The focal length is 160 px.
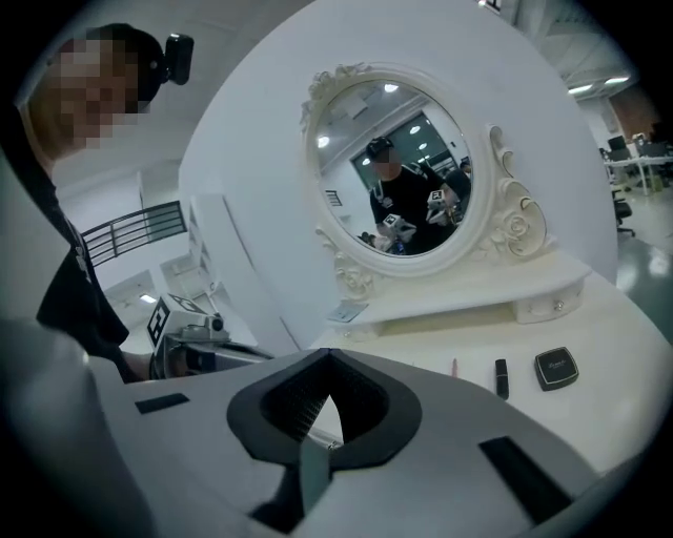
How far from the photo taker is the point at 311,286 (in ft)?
2.61

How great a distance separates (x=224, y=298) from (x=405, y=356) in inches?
54.86

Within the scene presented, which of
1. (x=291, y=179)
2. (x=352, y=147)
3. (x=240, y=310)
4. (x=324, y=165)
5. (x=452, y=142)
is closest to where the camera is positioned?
(x=452, y=142)

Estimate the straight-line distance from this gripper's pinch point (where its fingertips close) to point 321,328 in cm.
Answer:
82.5

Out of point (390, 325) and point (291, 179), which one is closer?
point (390, 325)

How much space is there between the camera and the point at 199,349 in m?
0.12

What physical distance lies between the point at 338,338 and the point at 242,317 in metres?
0.69

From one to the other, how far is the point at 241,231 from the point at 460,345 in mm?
1285

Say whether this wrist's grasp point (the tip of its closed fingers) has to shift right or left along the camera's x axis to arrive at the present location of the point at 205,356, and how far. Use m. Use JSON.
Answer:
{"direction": "left", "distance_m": 0.119}

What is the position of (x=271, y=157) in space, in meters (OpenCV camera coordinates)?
(-0.317, -0.570, 0.673)

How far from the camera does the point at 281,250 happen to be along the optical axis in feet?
2.76

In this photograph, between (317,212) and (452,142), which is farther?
(317,212)

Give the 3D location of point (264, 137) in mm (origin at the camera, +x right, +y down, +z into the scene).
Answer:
(-375, -710, 661)

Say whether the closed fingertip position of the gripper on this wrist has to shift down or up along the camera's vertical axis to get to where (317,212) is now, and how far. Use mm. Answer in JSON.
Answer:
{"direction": "up", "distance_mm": 261}

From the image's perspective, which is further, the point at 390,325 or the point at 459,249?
the point at 390,325

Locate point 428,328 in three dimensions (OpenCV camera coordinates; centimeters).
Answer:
(26.7, 16.7, 39.9)

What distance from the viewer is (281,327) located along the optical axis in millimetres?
1081

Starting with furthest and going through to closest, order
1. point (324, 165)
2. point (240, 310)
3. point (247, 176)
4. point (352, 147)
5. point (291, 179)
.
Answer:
point (240, 310), point (247, 176), point (291, 179), point (324, 165), point (352, 147)

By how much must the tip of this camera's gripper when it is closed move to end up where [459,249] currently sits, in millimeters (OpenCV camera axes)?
(320, -104, 233)

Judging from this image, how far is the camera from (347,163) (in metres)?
0.48

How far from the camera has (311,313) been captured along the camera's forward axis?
0.88 metres

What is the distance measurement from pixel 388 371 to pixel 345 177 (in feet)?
1.87

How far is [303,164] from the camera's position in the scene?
50.1 centimetres

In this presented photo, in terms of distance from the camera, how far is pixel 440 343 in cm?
32.8

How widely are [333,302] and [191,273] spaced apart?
3.58 m

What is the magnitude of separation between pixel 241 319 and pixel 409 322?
0.99 meters

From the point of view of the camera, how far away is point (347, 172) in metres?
0.49
